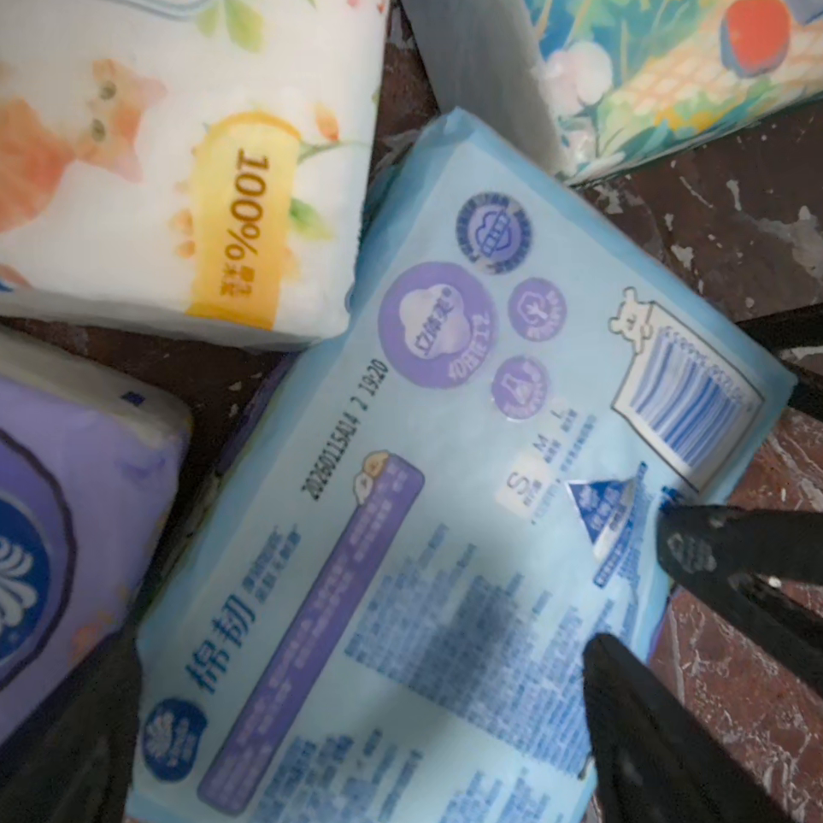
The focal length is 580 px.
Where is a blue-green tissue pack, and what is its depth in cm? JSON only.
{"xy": [533, 396], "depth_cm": 11.0}
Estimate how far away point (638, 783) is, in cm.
7.8
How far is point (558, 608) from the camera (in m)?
0.112
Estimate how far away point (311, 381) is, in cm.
10.4
